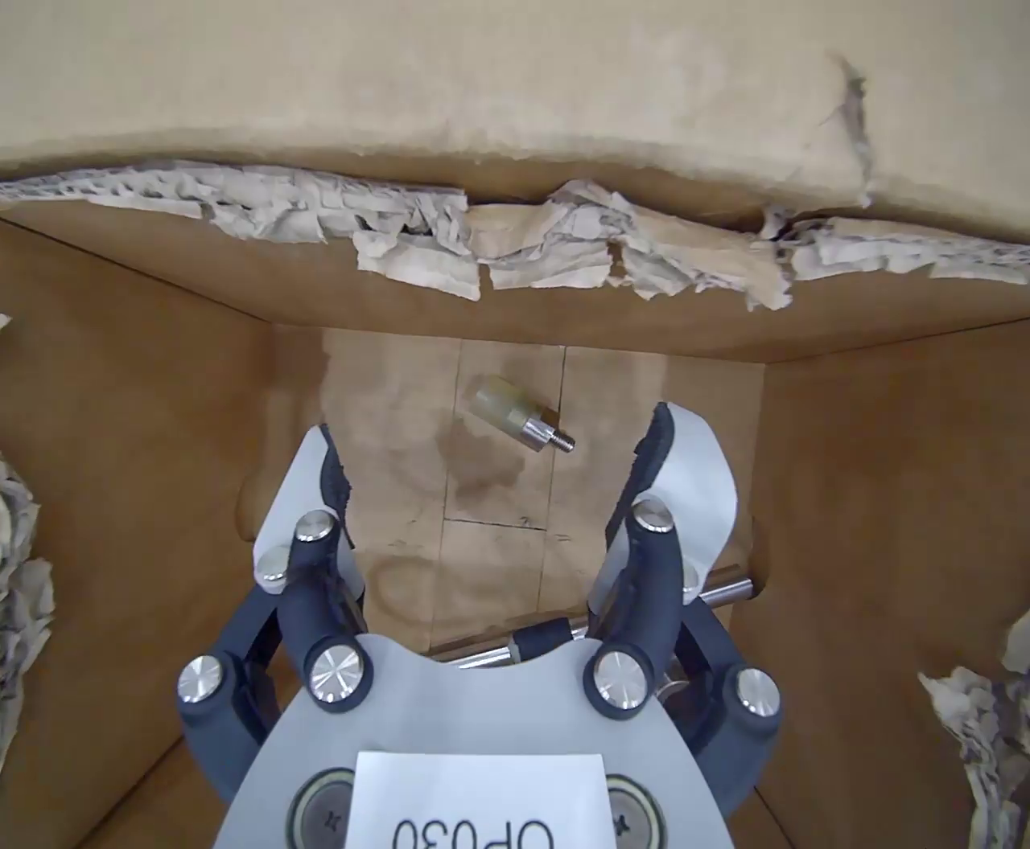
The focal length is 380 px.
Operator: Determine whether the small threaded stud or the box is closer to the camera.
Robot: box
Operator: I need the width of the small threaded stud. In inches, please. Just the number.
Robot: 1.0
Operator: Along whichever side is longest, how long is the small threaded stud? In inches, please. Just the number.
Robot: 2.8
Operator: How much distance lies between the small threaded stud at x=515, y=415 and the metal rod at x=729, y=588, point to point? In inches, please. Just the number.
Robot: 6.3
